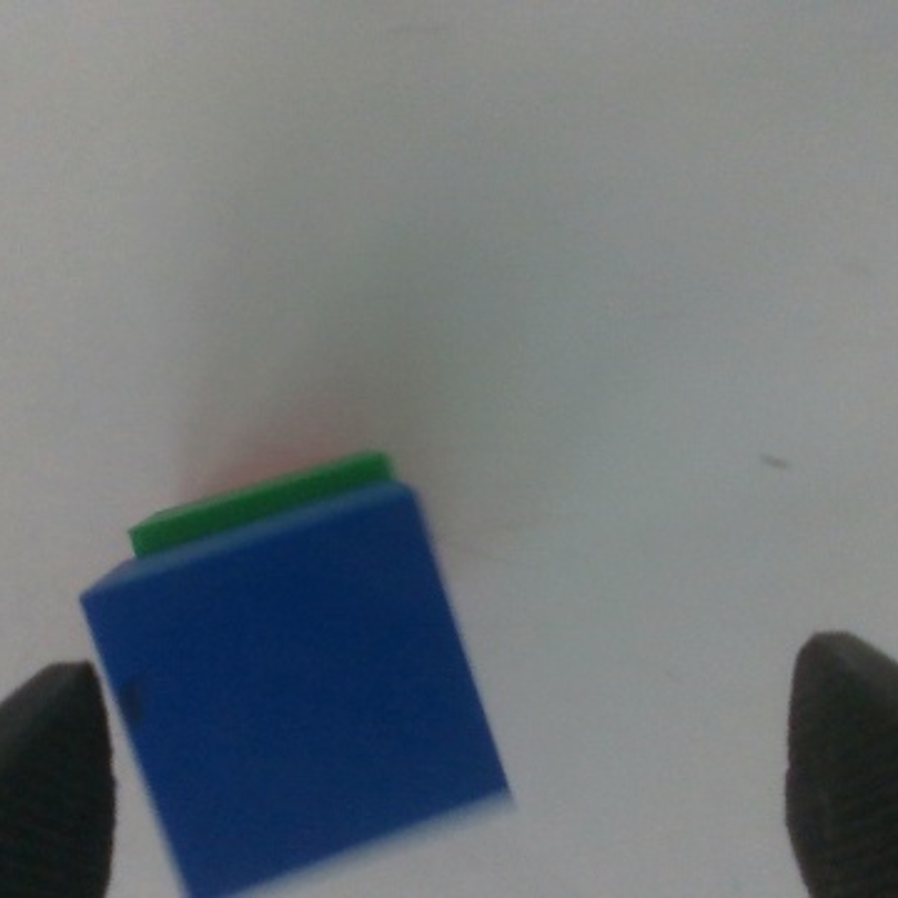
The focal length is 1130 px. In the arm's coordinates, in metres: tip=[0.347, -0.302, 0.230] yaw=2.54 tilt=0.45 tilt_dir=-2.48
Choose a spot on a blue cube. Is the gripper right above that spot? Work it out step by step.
Blue cube: at (295, 687)
Spot straight below the gripper: (396, 641)
Error right in the picture ≈ -0.017 m
Error up in the picture ≈ -0.007 m
Picture right, in the arm's axes = (cos(yaw), sin(yaw)) = (cos(2.54), sin(2.54)) = (-0.824, 0.566)
Picture up, in the arm's axes = (-sin(yaw), cos(yaw)) = (-0.566, -0.824)
Move = error right × picture right + error up × picture up = -0.017 × (-0.824, 0.566) + (-0.007) × (-0.566, -0.824) = (0.018, -0.004) m
New position = tip + move = (0.347, -0.302) + (0.018, -0.004) = (0.365, -0.306) m
Distance to move = √(0.018² + (-0.004)²) = 0.018 m
Lined up (within 0.02 m)? 0.018 < 0.02, so yes
